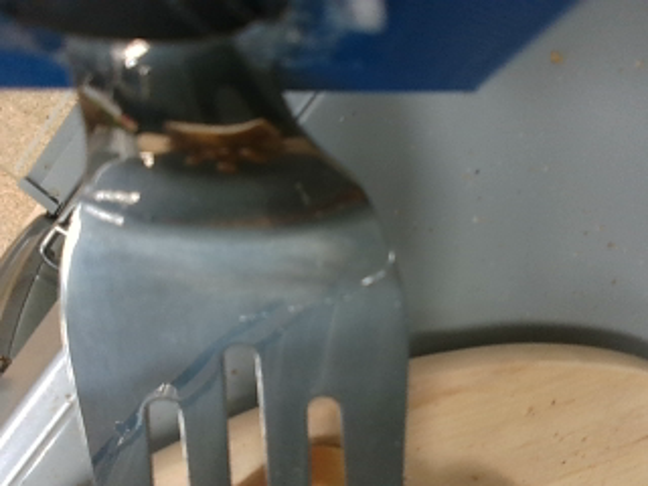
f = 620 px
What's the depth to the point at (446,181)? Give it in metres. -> Around 0.132 metres
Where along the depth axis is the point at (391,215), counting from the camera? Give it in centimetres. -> Around 13.3 centimetres
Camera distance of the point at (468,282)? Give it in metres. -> Around 0.140 metres
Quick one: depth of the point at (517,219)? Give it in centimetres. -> Around 13.7 centimetres
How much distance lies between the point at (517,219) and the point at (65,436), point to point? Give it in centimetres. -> Around 11.3 centimetres
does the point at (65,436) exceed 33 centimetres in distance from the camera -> No
